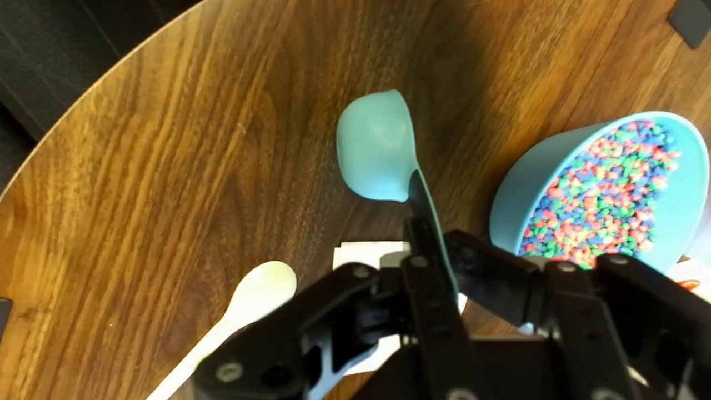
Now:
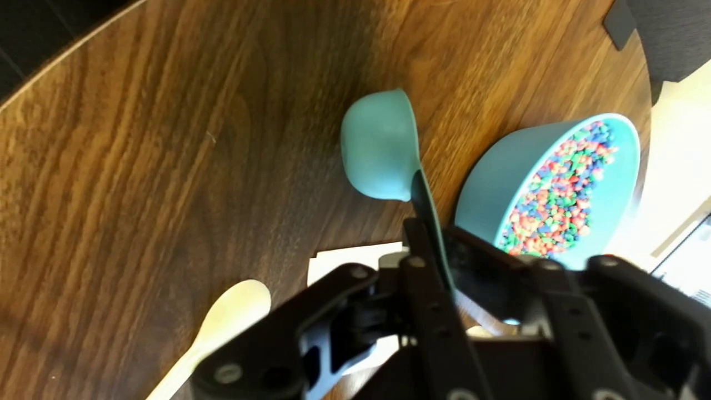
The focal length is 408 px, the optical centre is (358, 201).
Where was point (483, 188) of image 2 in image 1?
[514, 189]
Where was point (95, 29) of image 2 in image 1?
[148, 37]
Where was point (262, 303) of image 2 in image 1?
[288, 284]
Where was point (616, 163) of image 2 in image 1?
[680, 170]
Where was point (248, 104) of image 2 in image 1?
[274, 99]
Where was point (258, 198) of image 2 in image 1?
[284, 185]
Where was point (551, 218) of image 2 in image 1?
[605, 229]
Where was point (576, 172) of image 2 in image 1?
[631, 179]
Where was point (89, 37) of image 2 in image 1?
[144, 43]
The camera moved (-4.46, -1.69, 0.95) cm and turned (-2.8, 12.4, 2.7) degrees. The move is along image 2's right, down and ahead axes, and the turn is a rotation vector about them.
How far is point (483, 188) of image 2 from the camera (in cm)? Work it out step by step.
In image 1: (514, 189)
Lens distortion: small
Corrected for the turn = (514, 189) rotated by (2.8, -12.4, -2.7) degrees = (418, 165)
Shift in x = 418 - 483 = -65 px
Pixels from centre = 418 - 358 = 60 px
Depth = (focal length * move right - pixels from centre * move ahead) / shift = (408 * (-4.46) - 60 * 0.95) / (-65) = (-1819.68 - 57) / (-65) = -1876.68 / (-65) = 28.9 cm
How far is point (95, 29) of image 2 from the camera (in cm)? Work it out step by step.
In image 1: (148, 37)
Lens distortion: small
Corrected for the turn = (148, 37) rotated by (2.8, -12.4, -2.7) degrees = (3, -1)
Shift in x = 3 - 95 = -92 px
Pixels from centre = 3 - 358 = -355 px
Depth = (focal length * move right - pixels from centre * move ahead) / shift = (408 * (-4.46) - (-355) * 0.95) / (-92) = (-1819.68 - (-337.25)) / (-92) = -1482.43 / (-92) = 16.1 cm
